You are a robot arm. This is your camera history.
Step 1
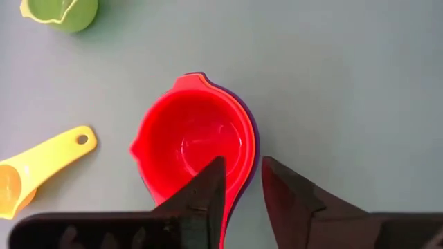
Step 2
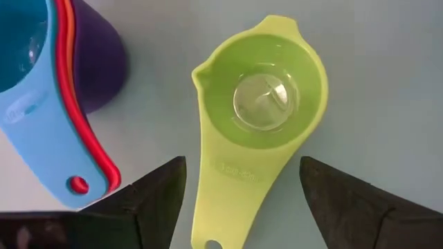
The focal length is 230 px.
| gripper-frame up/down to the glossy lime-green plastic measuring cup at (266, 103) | up: 0.8 in |
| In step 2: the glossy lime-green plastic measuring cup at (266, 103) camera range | 5.6 in |
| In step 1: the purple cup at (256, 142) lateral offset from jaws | right: 0.4 in |
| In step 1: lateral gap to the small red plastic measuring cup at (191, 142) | left: 1.4 in |
